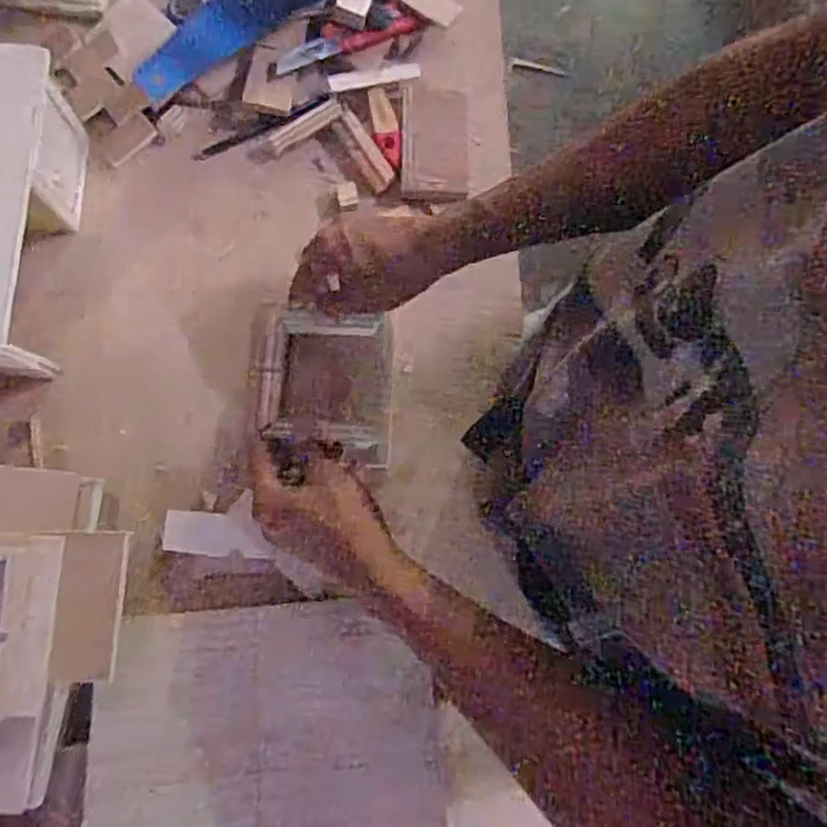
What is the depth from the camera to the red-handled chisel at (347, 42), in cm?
65.7
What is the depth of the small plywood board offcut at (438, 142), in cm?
64.9
